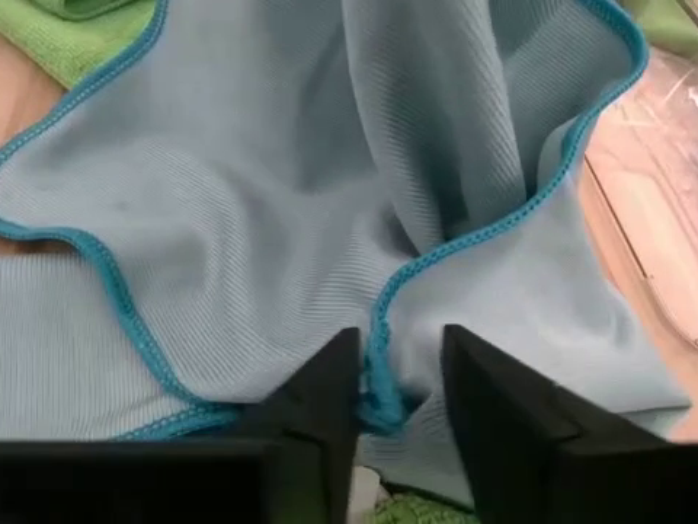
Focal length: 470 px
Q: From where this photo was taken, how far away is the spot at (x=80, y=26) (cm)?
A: approx. 20.6 cm
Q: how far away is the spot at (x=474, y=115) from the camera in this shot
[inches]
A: approx. 5.1 in
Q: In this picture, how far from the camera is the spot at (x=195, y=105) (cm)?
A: approx. 18.5 cm
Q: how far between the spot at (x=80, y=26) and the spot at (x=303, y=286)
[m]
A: approx. 0.161 m
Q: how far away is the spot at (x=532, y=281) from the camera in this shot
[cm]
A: approx. 14.9 cm
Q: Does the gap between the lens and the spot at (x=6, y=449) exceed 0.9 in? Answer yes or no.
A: yes
